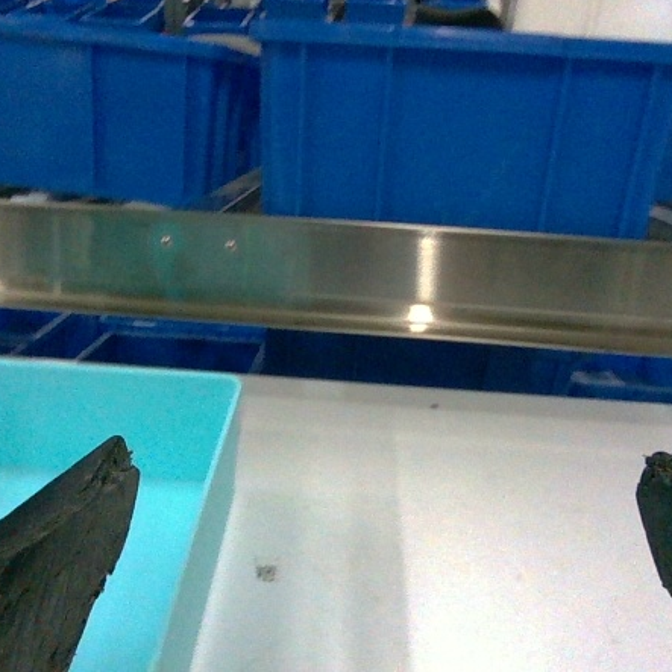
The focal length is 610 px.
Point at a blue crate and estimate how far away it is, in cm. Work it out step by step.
Location: (396, 125)
Opposite edges: (262, 112), (664, 144)
Size in the image = sqrt((664 - 262)^2 + (144 - 112)^2) = 403 px
Actual size: about 32.4 cm
Depth = focal length * actual size / size in the image = 610 * 32.4 / 403 = 49.0 cm
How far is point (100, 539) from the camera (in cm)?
8.8
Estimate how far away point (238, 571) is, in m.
0.417
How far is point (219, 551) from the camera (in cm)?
42.3
